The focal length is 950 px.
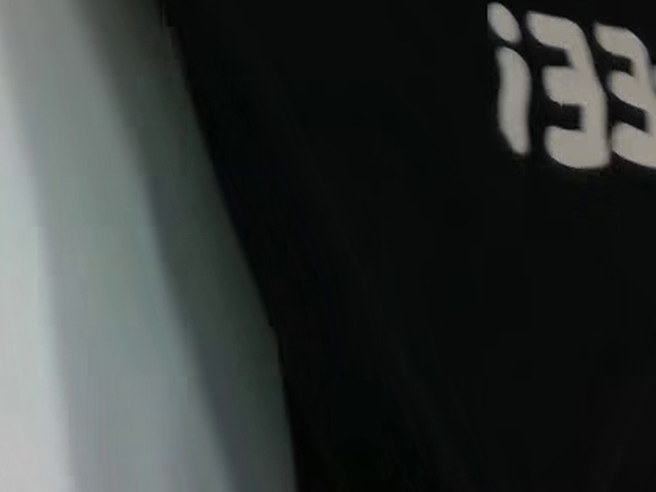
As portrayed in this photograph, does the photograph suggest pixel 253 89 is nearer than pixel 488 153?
Yes

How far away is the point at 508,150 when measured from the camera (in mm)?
289

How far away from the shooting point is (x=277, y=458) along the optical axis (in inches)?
8.55

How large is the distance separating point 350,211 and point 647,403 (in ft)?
0.434

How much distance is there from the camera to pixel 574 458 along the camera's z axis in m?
0.279

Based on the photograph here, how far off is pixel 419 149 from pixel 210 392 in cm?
9.5

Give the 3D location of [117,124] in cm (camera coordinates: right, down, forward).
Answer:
(-4.6, -2.7, 20.9)

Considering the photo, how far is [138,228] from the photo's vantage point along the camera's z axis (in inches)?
8.11

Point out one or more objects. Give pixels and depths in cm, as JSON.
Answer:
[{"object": "shirt", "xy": [491, 344], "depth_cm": 26.4}]

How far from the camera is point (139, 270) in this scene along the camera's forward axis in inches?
8.02

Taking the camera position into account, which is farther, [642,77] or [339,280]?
[642,77]

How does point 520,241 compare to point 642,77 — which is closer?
point 520,241

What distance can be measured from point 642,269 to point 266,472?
16.6cm

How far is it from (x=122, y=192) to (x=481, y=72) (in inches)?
5.16

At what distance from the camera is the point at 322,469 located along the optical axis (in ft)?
0.729

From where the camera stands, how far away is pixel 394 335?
235 millimetres

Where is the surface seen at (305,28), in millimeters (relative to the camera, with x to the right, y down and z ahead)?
(-6, -56, 245)

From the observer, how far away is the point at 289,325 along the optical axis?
0.732 feet
